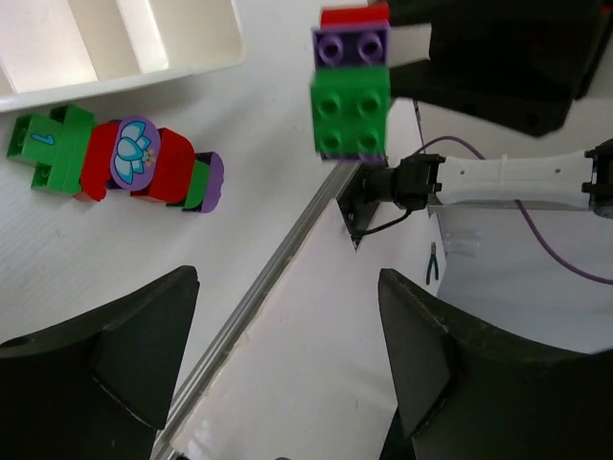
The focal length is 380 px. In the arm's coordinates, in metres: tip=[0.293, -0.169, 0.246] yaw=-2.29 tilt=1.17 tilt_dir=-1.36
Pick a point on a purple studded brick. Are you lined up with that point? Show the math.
Purple studded brick: at (341, 47)
Going straight down, the gripper lands at: (46, 245)
Error right in the image ≈ 0.020 m
Error up in the image ≈ 0.094 m
Image right, in the arm's axes = (cos(yaw), sin(yaw)) = (cos(-2.29), sin(-2.29)) = (-0.659, -0.752)
Image up, in the arm's axes = (-sin(yaw), cos(yaw)) = (0.752, -0.659)
Move = error right × image right + error up × image up = 0.020 × (-0.659, -0.752) + 0.094 × (0.752, -0.659) = (0.058, -0.077) m
New position = tip + move = (0.293, -0.169) + (0.058, -0.077) = (0.351, -0.246) m
Distance to move = √(0.058² + (-0.077)²) = 0.096 m
Lined up (within 0.02 m)? 0.096 ≥ 0.02, so no
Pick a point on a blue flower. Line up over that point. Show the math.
Blue flower: at (130, 158)
Going straight down, the gripper lands at: (46, 245)
Error right in the image ≈ 0.051 m
Error up in the image ≈ 0.070 m
Image right, in the arm's axes = (cos(yaw), sin(yaw)) = (cos(-2.29), sin(-2.29)) = (-0.659, -0.752)
Image up, in the arm's axes = (-sin(yaw), cos(yaw)) = (0.752, -0.659)
Move = error right × image right + error up × image up = 0.051 × (-0.659, -0.752) + 0.070 × (0.752, -0.659) = (0.019, -0.084) m
New position = tip + move = (0.293, -0.169) + (0.019, -0.084) = (0.312, -0.253) m
Distance to move = √(0.019² + (-0.084)²) = 0.086 m
Lined up before moving (within 0.02 m)? 0.086 ≥ 0.02, so no
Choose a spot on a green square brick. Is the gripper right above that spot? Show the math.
Green square brick: at (350, 98)
Going straight down, the gripper lands at: (46, 245)
Error right in the image ≈ 0.017 m
Error up in the image ≈ 0.070 m
Image right, in the arm's axes = (cos(yaw), sin(yaw)) = (cos(-2.29), sin(-2.29)) = (-0.659, -0.752)
Image up, in the arm's axes = (-sin(yaw), cos(yaw)) = (0.752, -0.659)
Move = error right × image right + error up × image up = 0.017 × (-0.659, -0.752) + 0.070 × (0.752, -0.659) = (0.041, -0.059) m
New position = tip + move = (0.293, -0.169) + (0.041, -0.059) = (0.334, -0.228) m
Distance to move = √(0.041² + (-0.059)²) = 0.072 m
Lined up (within 0.02 m)? 0.072 ≥ 0.02, so no
